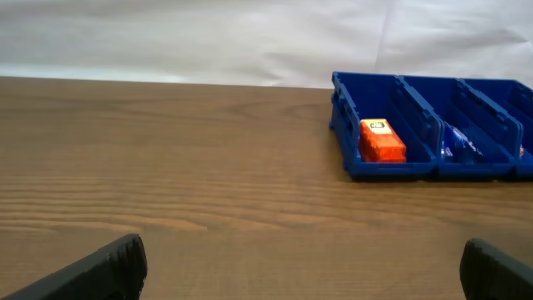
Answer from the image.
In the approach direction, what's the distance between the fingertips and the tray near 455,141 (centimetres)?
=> The tray near 455,141 is 32.4 cm ahead.
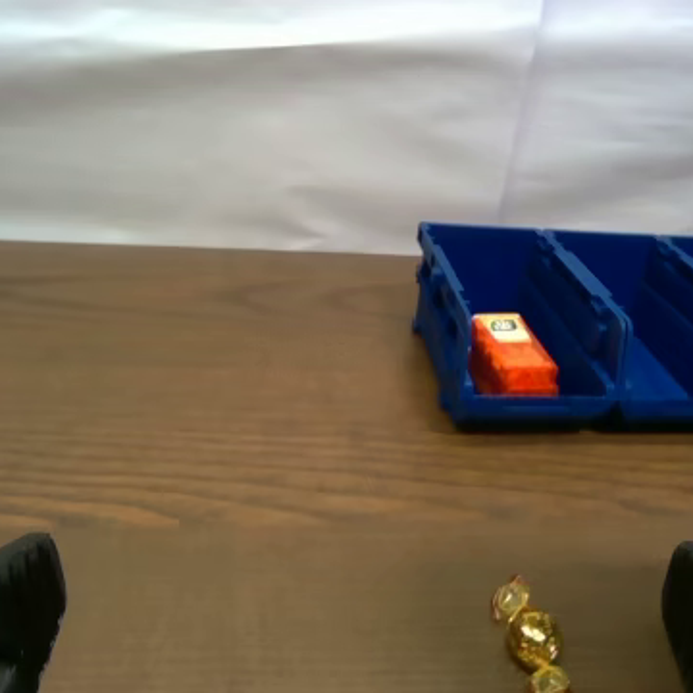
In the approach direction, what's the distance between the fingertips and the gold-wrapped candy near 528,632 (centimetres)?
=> The gold-wrapped candy near 528,632 is 11.7 cm ahead.
